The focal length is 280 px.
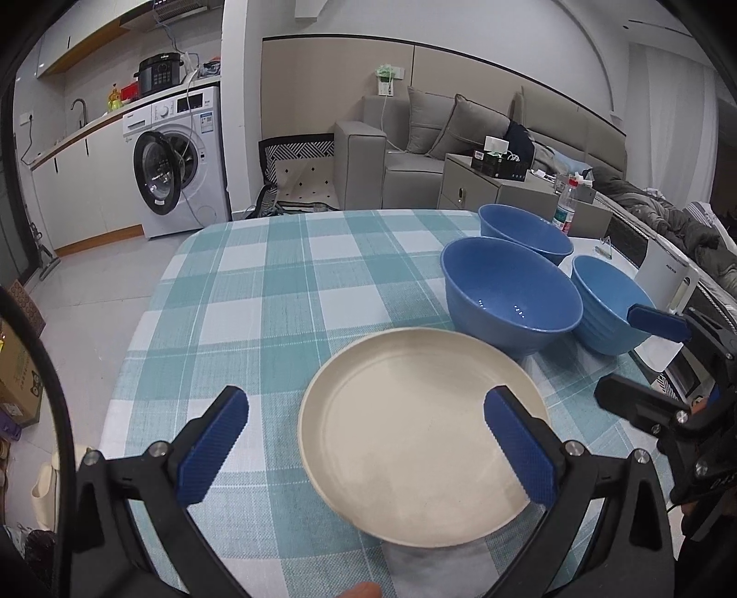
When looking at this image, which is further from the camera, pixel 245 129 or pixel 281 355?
pixel 245 129

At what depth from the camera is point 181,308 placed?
322mm

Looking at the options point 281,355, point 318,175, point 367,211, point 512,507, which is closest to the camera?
point 512,507

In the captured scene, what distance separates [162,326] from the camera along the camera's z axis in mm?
294

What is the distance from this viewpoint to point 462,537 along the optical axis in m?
0.136

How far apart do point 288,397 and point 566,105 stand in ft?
9.764

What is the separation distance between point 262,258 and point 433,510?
0.400 m

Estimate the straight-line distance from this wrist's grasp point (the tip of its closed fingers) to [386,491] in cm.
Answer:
11.8

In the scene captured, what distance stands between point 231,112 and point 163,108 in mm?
399

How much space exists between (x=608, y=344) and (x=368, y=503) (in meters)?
0.325

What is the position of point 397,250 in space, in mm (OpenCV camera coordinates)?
(50, -91, 455)

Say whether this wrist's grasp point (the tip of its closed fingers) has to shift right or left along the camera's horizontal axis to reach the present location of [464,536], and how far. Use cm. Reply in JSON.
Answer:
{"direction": "right", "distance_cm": 6.7}

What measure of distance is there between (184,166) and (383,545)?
1691mm

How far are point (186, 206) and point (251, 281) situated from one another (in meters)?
1.385

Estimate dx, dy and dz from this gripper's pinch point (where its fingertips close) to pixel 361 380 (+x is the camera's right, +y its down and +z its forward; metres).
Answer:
(-0.004, 0.034, 0.122)

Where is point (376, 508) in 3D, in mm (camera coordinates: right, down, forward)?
(7, 149, 168)

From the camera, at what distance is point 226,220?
145.2 centimetres

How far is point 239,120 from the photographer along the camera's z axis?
112.6 centimetres

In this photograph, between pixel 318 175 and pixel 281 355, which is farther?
pixel 318 175

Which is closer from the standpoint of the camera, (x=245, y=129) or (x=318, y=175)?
(x=245, y=129)

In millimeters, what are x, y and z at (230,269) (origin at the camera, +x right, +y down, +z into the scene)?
(-206, -54, 392)

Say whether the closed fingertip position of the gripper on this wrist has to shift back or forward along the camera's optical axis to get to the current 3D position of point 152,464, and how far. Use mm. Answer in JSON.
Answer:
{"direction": "back", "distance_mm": 79}

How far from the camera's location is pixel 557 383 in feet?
0.862

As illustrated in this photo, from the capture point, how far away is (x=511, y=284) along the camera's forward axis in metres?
0.330

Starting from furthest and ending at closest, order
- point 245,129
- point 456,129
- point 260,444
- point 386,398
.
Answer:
point 456,129
point 245,129
point 386,398
point 260,444

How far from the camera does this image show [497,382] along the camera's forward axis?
0.799 ft

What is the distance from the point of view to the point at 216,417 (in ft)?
0.266
